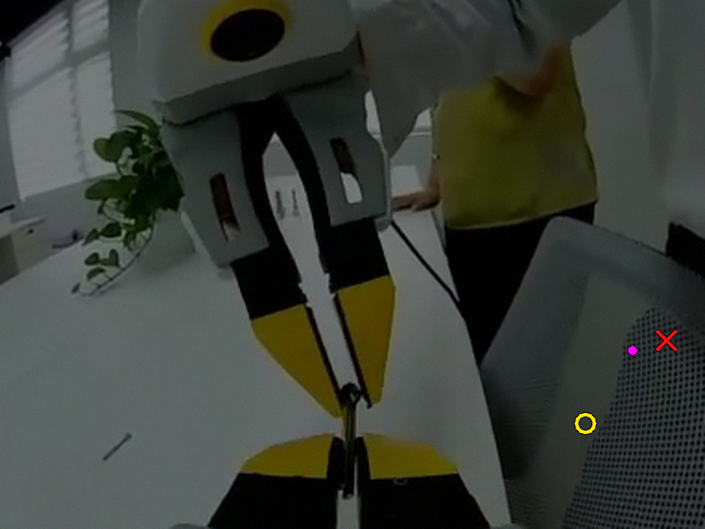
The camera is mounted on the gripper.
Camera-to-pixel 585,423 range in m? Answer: 0.22
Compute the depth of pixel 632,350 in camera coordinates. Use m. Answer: 0.20
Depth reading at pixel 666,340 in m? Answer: 0.18
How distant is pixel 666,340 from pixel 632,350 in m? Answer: 0.03
